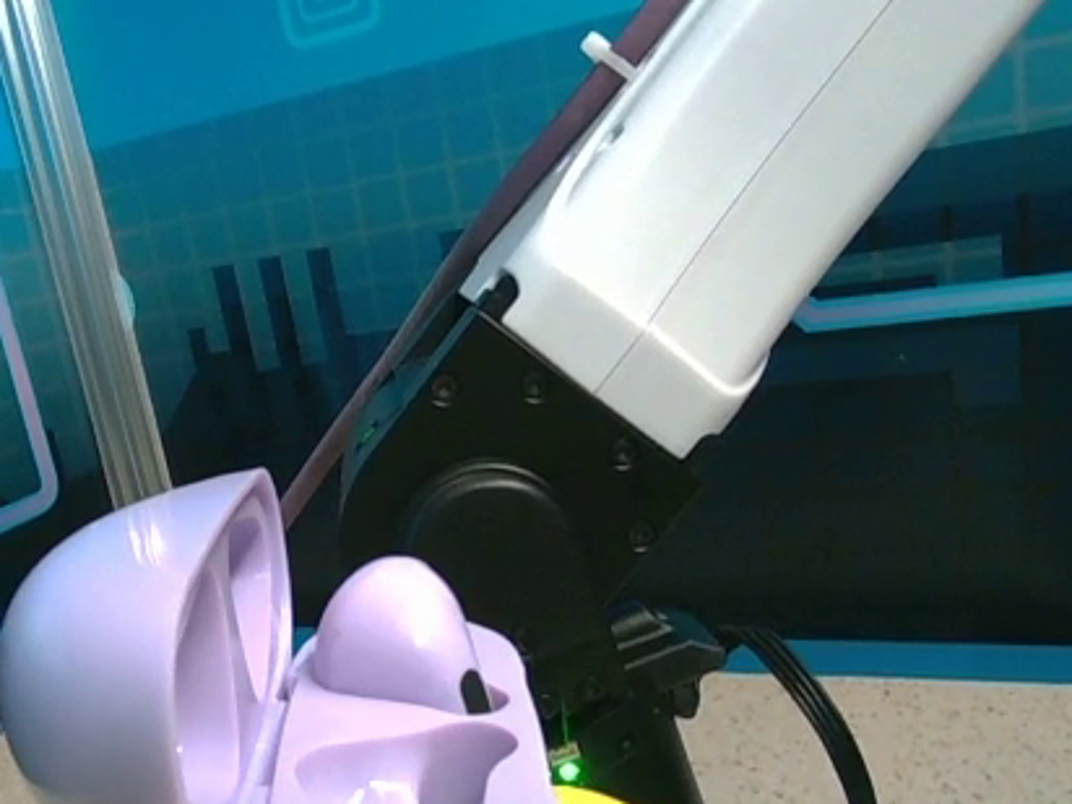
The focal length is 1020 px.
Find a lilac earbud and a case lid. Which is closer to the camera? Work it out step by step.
Lilac earbud: pixel (391, 641), depth ≈ 8.2 cm
Case lid: pixel (144, 651), depth ≈ 6.0 cm
Comparison: 6.0 < 8.2
Answer: case lid
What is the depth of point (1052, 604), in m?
0.605
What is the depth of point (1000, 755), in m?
0.504
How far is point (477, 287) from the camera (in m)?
0.214
